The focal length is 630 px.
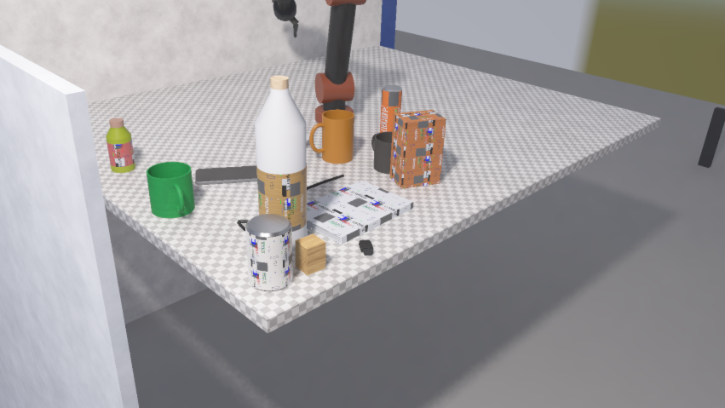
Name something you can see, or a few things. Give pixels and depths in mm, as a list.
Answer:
- mug (170,190): 1224 mm
- can (269,252): 1001 mm
- plug (366,247): 1156 mm

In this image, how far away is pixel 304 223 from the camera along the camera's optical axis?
115.8cm

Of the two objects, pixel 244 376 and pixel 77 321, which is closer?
pixel 77 321

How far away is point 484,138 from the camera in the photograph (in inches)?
67.34

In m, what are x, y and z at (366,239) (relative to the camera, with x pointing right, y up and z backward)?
(0.008, -0.067, -1.182)

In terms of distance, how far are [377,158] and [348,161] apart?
89 millimetres

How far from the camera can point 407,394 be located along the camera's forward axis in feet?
6.478

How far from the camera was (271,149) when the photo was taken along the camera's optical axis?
3.487 feet

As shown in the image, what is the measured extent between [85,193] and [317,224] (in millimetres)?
579

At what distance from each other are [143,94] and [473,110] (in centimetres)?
101.6

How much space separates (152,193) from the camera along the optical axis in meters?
1.235

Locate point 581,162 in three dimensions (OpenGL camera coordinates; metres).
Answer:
(0.556, 0.106, -1.611)

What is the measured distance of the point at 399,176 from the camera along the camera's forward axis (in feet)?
4.605

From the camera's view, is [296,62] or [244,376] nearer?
[244,376]

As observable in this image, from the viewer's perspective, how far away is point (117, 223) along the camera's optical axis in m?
2.075

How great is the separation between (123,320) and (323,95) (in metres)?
1.050

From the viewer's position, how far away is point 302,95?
1.996 m
